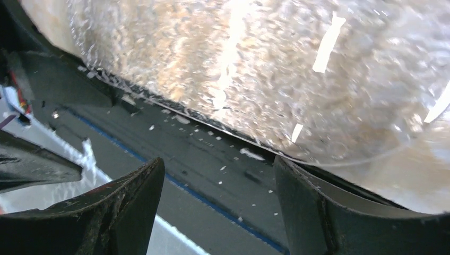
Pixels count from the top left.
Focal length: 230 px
1. L/R offset to the plastic sheet at x=316, y=74 from the tips? (Unit: inches) Answer in JSON. Count right as positive.
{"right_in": 2.1}
2. How much further along its pointing direction must the tool tip go to reach the level of the plastic sheet at x=316, y=74? (Unit: inches) Answer in JSON.
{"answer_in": 0.8}
